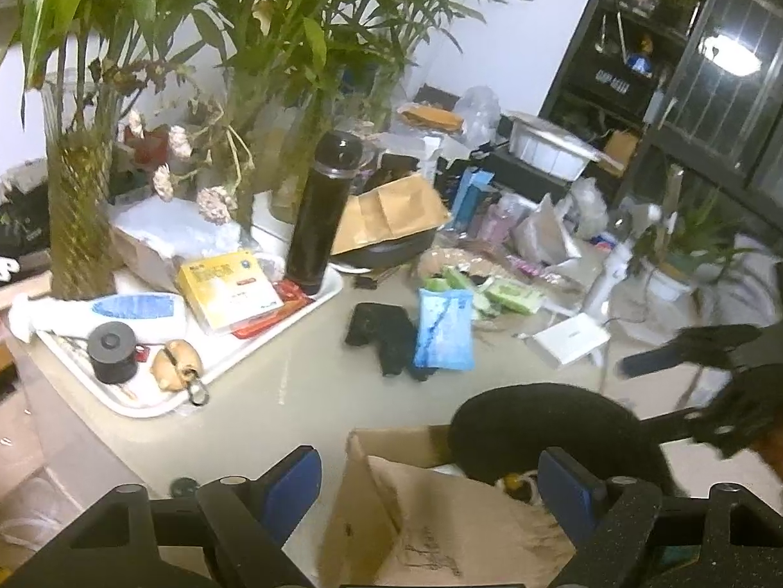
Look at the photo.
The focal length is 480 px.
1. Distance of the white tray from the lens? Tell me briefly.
Roughly 62.0 centimeters.
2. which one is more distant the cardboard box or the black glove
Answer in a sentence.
The black glove, it's more distant.
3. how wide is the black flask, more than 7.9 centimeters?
No.
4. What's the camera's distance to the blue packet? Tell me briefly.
Close to 64.3 centimeters.
